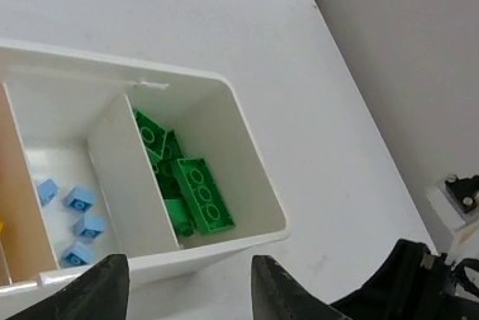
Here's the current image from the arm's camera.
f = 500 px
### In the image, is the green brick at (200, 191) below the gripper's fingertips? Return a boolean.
false

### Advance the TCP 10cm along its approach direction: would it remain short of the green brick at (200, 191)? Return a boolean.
true

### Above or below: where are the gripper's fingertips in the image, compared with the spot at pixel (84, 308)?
above

